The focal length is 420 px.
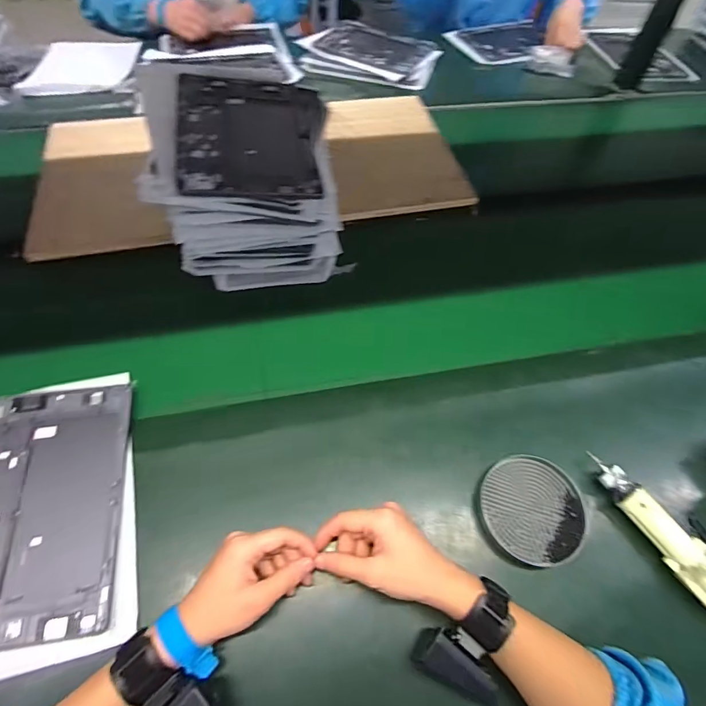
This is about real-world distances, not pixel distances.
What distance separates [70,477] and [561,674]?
0.510 m

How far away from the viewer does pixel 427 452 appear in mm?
500

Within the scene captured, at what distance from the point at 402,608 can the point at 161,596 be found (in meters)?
0.236

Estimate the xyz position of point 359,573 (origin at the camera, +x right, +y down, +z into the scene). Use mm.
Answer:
(6, 204, 393)

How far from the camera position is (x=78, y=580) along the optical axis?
409 millimetres

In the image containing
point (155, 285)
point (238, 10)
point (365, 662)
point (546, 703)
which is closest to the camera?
point (546, 703)

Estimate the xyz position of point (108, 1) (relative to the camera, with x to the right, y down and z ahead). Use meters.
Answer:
(-0.584, -0.841, 1.014)

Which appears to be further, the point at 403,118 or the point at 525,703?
the point at 403,118

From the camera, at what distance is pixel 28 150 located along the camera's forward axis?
80.5 cm

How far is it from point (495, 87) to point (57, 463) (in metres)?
1.194

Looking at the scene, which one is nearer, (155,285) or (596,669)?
(596,669)

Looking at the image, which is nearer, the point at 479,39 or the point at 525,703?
the point at 525,703

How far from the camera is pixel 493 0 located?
1194 millimetres

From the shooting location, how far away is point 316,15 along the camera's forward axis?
6.792 feet

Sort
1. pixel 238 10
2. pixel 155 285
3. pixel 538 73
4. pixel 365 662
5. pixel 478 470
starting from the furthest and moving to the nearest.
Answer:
pixel 238 10 → pixel 538 73 → pixel 155 285 → pixel 478 470 → pixel 365 662

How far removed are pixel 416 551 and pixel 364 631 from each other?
10.5 cm

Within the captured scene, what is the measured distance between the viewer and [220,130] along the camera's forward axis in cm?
54.8

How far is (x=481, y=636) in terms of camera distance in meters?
0.375

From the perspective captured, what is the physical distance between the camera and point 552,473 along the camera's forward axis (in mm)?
487

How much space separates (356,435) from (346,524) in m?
0.122

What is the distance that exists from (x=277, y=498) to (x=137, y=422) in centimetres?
18.3

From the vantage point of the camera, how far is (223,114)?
0.566 m

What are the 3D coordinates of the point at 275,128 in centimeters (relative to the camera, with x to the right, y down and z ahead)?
(-10.4, -30.1, 56.9)
